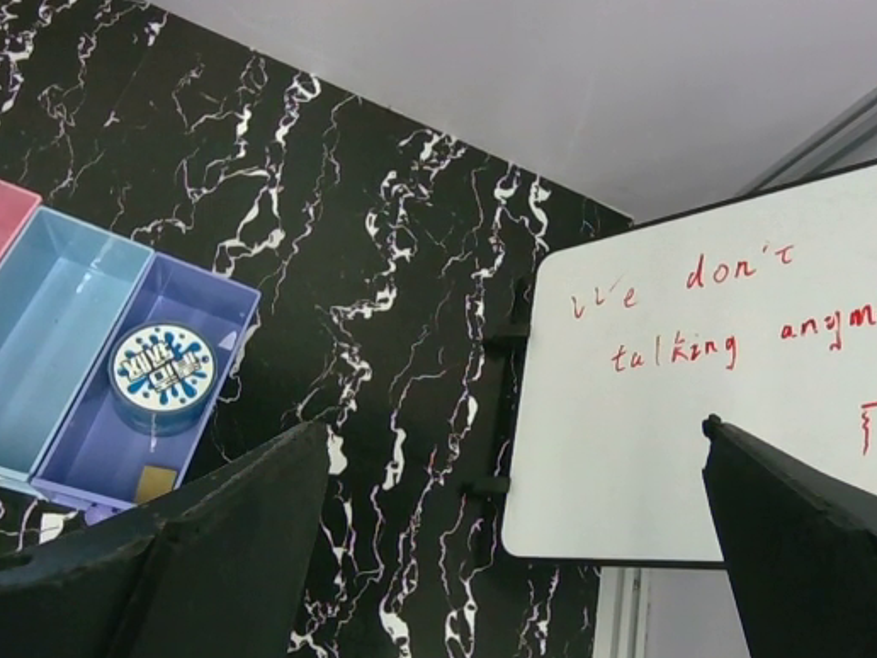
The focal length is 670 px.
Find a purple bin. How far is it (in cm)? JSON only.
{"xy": [106, 466], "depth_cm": 45.6}
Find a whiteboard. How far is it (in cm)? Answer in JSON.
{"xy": [728, 310], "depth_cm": 51.1}
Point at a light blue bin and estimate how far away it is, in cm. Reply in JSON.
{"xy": [45, 313], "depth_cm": 47.3}
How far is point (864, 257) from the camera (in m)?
0.465
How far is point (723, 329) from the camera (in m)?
0.506
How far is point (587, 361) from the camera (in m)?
0.569
